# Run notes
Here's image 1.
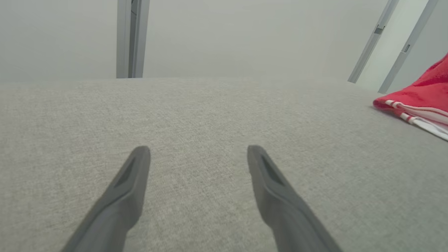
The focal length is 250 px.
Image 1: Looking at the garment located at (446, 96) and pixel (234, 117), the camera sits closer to pixel (234, 117).
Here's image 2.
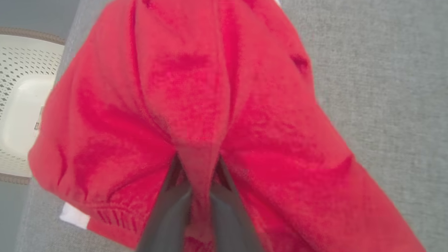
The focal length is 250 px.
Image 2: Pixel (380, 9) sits 155 mm from the camera.
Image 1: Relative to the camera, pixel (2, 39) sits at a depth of 413 mm.
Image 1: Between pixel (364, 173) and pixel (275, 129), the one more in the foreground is pixel (364, 173).
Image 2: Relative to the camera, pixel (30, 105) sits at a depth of 476 mm.
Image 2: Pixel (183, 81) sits 80 mm from the camera.
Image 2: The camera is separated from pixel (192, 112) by 78 mm.
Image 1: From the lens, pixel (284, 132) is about 231 mm away.
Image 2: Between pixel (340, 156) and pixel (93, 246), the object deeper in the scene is pixel (93, 246).
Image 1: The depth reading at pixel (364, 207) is 167 mm.
